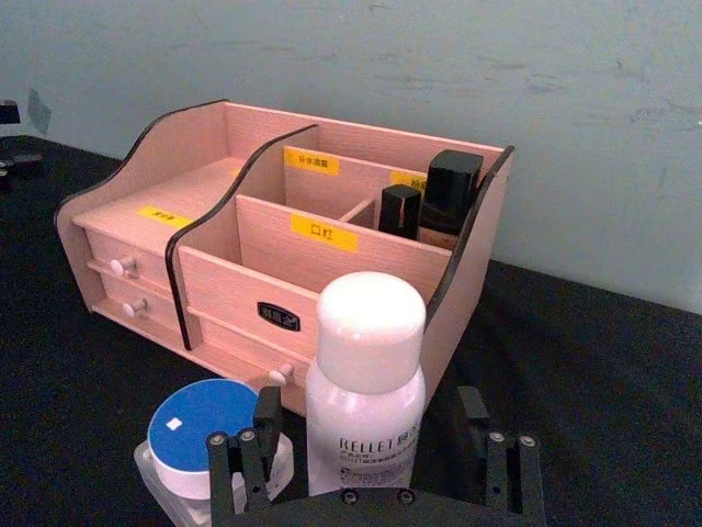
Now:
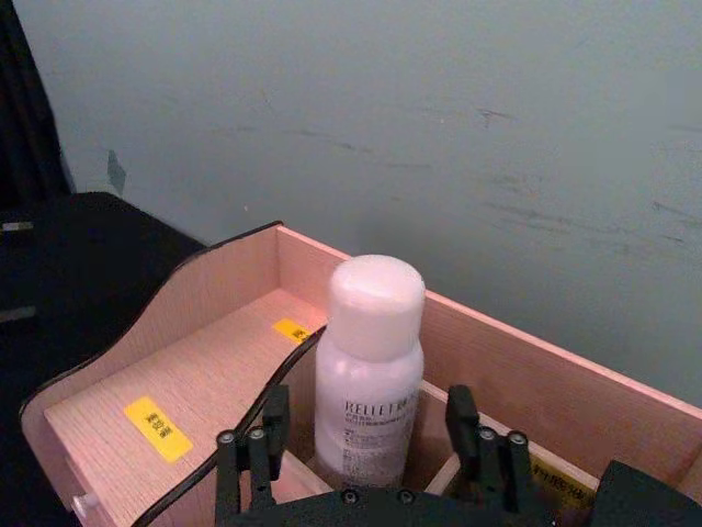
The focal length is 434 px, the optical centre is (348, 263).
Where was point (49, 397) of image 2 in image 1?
[75, 207]
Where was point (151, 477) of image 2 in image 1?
[170, 234]
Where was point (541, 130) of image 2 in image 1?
[407, 15]
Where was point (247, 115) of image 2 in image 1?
[180, 33]
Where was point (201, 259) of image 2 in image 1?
[172, 117]
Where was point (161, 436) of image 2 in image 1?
[168, 219]
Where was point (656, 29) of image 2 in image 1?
out of view
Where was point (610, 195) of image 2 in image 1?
[453, 56]
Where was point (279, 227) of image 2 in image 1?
[226, 103]
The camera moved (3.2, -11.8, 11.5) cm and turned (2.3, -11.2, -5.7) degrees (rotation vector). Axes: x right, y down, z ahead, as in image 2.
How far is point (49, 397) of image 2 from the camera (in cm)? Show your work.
Match in image 1: (75, 207)
Lens distortion: small
Without the rotation = (75, 207) rotated by (-2.3, 11.2, 5.7) degrees = (188, 209)
Parallax in y = 209 - 397 = -188 px
Pixels from centre = 209 - 263 = -54 px
Depth = (focal length × move down - pixels from centre × move ahead) / parallax = (434 × (-11.8) - (-54) × 11.5) / (-188) = (-5121.2 - (-621)) / (-188) = -4500.2 / (-188) = 23.9 cm
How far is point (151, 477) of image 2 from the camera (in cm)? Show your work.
Match in image 1: (170, 234)
Lens distortion: small
Without the rotation = (170, 234) rotated by (-2.3, 11.2, 5.7) degrees = (266, 240)
Parallax in y = 240 - 477 = -237 px
Pixels from centre = 240 - 263 = -23 px
Depth = (focal length × move down - pixels from centre × move ahead) / parallax = (434 × (-11.8) - (-23) × 11.5) / (-237) = (-5121.2 - (-264.5)) / (-237) = -4856.7 / (-237) = 20.5 cm
